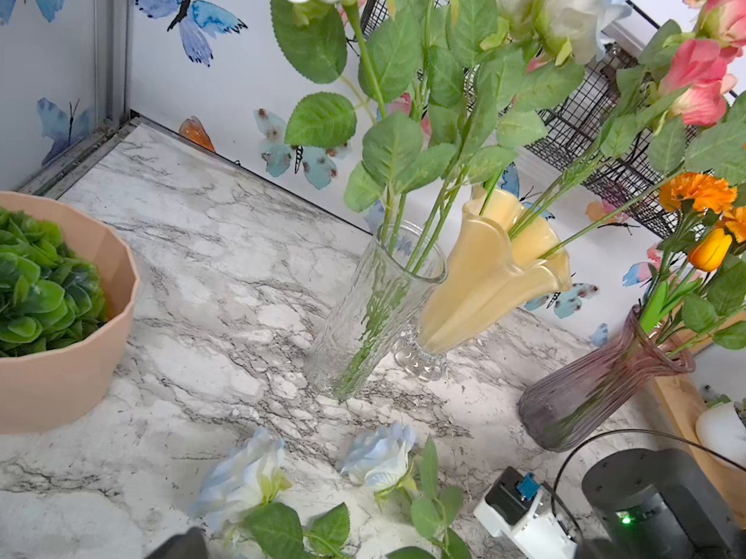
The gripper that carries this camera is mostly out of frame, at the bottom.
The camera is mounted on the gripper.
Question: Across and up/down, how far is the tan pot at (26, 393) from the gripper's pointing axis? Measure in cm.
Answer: You'd move 23.5 cm left and 6.2 cm down.

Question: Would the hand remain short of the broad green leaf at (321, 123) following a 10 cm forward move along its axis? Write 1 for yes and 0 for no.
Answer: 1

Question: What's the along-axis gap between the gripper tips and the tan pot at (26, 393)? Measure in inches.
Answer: 5.9 in along the approach axis.

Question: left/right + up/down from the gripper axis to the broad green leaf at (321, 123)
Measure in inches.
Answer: You'd move 1.8 in left and 3.3 in up.

